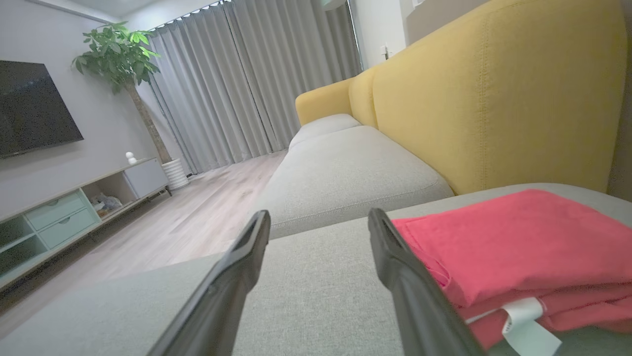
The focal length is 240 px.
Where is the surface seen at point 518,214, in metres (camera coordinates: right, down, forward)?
(0.189, 0.016, 0.223)

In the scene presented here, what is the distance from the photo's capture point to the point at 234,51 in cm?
326.0

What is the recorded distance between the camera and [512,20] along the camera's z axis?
40.8 cm

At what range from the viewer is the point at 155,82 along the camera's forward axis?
11.219ft

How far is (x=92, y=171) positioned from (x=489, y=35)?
3.142 m

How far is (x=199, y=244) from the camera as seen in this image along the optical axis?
1429 millimetres

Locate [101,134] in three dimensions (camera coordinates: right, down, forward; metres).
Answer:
(-2.289, -0.669, 2.520)

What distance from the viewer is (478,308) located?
0.567 feet

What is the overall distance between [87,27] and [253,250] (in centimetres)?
414.6

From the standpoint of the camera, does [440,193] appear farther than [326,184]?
No

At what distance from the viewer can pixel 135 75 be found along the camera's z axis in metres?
2.824

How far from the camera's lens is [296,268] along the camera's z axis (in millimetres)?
334

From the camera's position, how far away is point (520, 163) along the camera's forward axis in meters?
0.482

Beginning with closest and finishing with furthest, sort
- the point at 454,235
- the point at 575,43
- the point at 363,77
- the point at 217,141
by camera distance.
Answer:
the point at 454,235 → the point at 575,43 → the point at 363,77 → the point at 217,141

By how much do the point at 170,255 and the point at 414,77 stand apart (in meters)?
1.489

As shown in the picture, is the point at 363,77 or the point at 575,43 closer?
the point at 575,43

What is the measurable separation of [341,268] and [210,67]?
3883 millimetres
